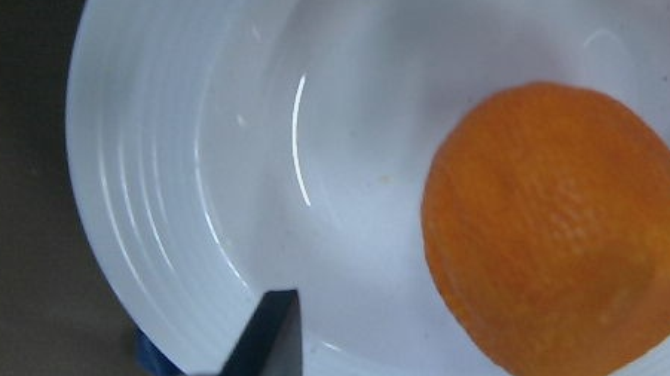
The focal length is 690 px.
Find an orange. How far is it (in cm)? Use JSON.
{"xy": [569, 235], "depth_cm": 15.9}
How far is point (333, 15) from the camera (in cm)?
18.4
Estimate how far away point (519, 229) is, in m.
0.161
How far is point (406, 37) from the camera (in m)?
0.199
